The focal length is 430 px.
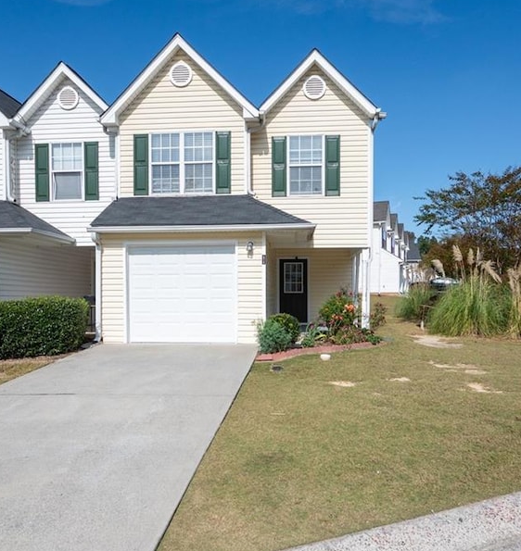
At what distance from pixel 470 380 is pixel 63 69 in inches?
514

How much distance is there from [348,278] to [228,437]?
1144cm

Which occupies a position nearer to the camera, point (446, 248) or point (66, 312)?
point (66, 312)

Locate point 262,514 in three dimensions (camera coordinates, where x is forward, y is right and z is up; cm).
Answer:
(320, 1, -176)

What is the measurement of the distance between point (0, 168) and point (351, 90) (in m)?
10.3

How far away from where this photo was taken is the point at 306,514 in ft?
10.5

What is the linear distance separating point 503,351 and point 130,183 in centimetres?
1045

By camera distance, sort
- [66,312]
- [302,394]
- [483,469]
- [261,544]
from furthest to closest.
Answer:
[66,312] > [302,394] > [483,469] > [261,544]

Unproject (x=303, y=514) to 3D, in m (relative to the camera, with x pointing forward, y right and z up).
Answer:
(3.19, 0.31, -1.75)

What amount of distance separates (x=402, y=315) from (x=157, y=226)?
36.0 ft

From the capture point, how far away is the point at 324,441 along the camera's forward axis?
15.0 feet

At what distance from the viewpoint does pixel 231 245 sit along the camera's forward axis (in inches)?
418

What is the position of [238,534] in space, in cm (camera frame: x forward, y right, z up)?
(294, -15, -175)

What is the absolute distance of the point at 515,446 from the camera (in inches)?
176

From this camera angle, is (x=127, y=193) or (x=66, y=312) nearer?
(x=66, y=312)

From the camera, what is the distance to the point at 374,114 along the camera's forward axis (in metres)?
11.7

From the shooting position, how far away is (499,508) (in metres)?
3.26

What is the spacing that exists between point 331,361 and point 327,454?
4.53m

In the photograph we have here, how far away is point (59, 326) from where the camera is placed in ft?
31.2

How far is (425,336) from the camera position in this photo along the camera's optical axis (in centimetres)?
1248

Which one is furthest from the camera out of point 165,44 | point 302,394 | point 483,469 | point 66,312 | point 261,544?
point 165,44

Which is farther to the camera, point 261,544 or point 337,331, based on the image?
point 337,331

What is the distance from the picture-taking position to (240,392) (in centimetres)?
659
